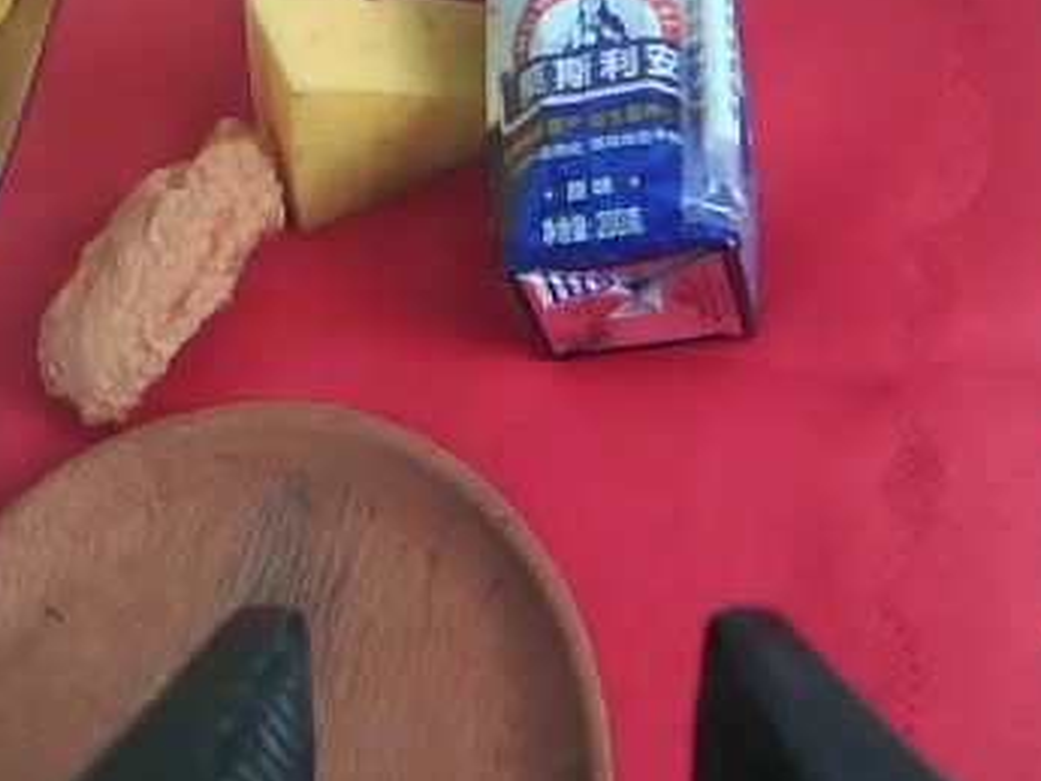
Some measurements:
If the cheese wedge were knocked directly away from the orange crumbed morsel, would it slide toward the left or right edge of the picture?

right

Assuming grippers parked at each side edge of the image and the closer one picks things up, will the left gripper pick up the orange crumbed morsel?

yes

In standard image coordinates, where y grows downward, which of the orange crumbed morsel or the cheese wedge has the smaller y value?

the cheese wedge

